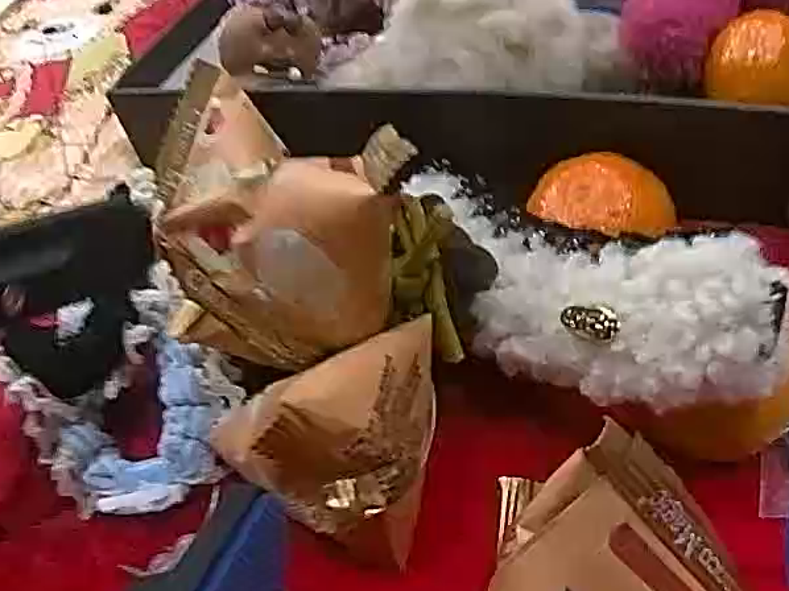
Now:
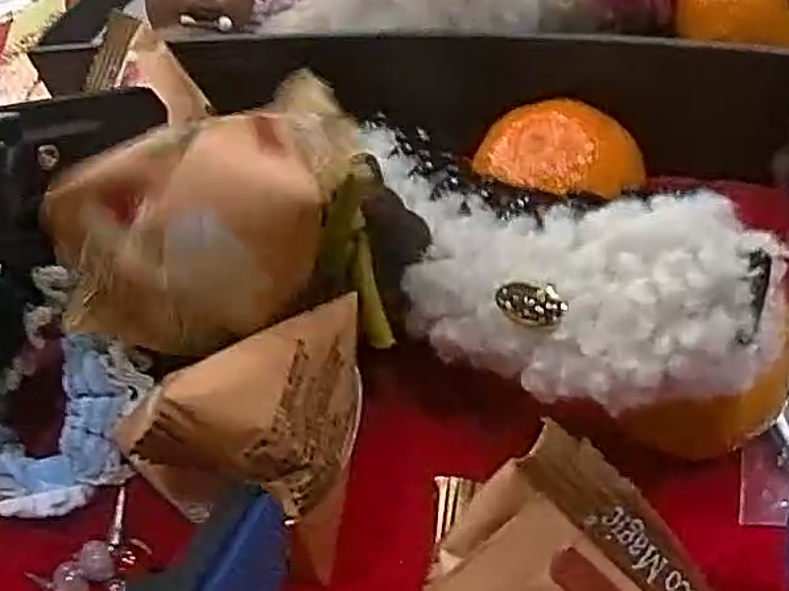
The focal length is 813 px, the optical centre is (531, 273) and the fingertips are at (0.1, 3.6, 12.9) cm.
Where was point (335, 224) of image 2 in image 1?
[412, 256]
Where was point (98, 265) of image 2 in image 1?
[200, 286]
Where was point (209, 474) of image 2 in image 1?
[310, 470]
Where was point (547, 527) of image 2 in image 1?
[606, 506]
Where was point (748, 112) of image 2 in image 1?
[767, 165]
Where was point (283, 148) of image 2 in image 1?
[362, 188]
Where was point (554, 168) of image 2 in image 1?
[597, 214]
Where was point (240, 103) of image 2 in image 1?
[317, 148]
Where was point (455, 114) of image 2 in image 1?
[509, 162]
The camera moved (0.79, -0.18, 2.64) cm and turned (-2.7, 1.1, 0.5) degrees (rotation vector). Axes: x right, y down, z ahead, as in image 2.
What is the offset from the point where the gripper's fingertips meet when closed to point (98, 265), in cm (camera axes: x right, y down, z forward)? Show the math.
Match in image 1: (200, 286)
Lens distortion: too large to triangulate
Estimated depth: about 12.8 cm
Right of the camera: about -7.6 cm
Down from the camera: about -0.1 cm
Offset = (right, down, depth) - fingertips = (-7.6, -0.1, 12.8) - (0.1, 3.6, 12.9) = (-7.7, -3.7, -0.1) cm
Is that point where the fingertips would close? no
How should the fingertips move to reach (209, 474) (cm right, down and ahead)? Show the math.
Match in image 1: (310, 470)
Lens distortion: too large to triangulate
Estimated depth: about 12.0 cm
Right of the camera: about -5.2 cm
Down from the camera: about 3.2 cm
Offset = (right, down, depth) - fingertips = (-5.2, 3.2, 12.0) - (0.1, 3.6, 12.9) = (-5.3, -0.4, -0.9) cm
Is that point where the fingertips would close? no
